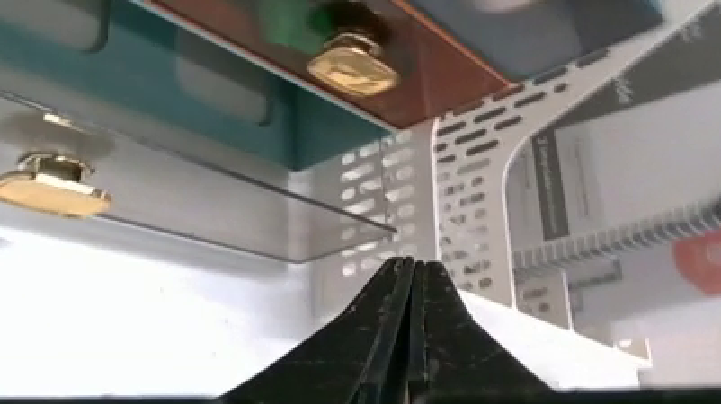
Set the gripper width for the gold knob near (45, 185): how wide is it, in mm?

about 22 mm

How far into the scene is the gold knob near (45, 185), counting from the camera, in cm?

about 24.3 cm

